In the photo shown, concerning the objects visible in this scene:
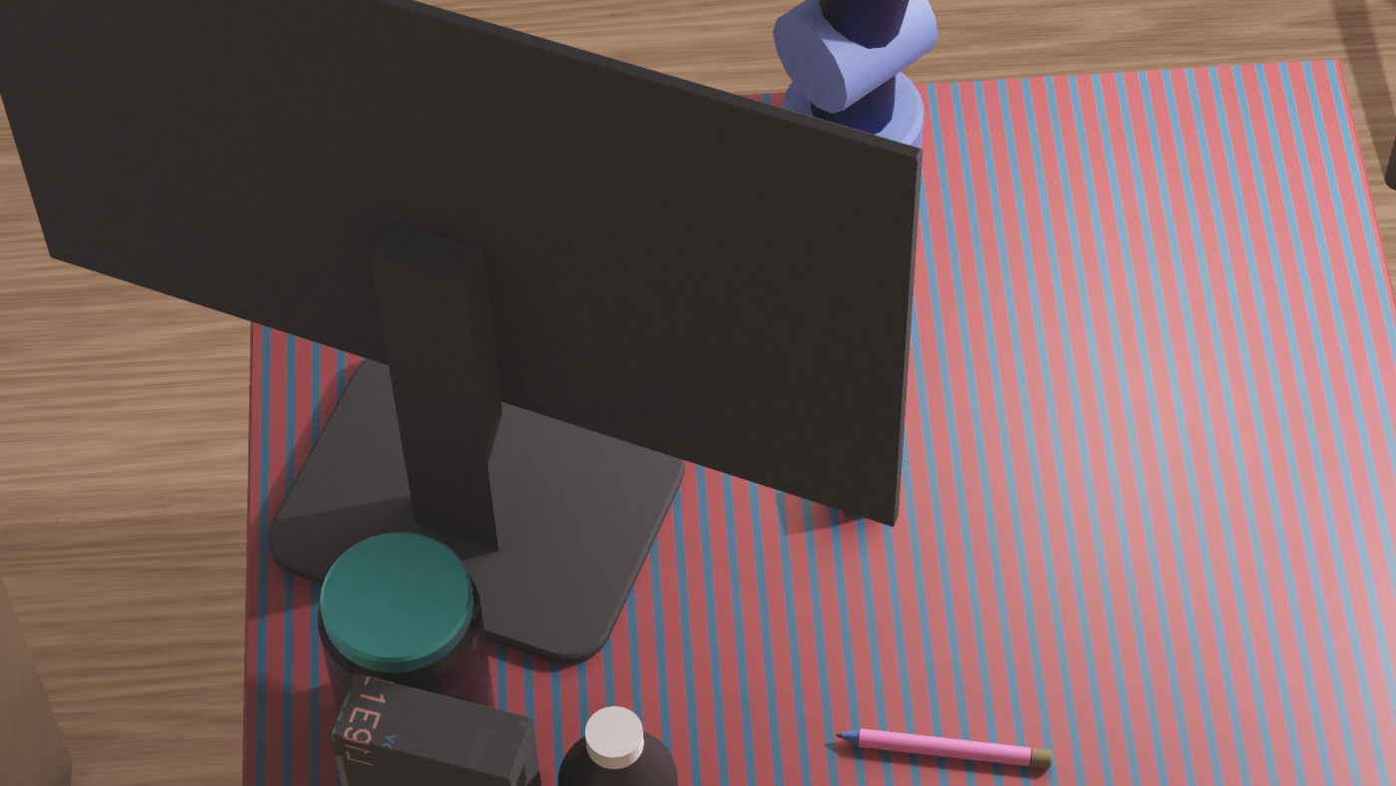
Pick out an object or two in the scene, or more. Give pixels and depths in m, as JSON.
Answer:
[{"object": "monitor", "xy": [490, 271], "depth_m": 1.722}]

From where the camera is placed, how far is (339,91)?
1.639 metres

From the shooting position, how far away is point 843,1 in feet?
6.370

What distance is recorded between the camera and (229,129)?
1706 millimetres

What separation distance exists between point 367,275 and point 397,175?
107mm

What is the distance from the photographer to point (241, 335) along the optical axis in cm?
310.9

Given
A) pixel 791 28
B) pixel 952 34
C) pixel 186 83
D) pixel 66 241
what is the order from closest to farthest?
pixel 186 83
pixel 66 241
pixel 791 28
pixel 952 34

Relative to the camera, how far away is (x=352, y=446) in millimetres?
1958

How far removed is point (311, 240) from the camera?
176.5cm

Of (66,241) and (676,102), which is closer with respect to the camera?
(676,102)

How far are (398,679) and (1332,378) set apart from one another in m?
0.637

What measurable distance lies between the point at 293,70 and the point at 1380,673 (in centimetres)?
72.9

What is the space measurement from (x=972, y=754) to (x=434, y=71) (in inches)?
20.72

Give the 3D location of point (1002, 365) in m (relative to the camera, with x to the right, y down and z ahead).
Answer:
(0.191, -0.017, 1.997)

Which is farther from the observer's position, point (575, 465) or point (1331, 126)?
point (1331, 126)

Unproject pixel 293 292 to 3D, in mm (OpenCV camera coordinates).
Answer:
(-230, -57, 1817)

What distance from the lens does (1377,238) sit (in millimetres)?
2048

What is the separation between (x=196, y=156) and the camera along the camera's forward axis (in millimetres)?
1740
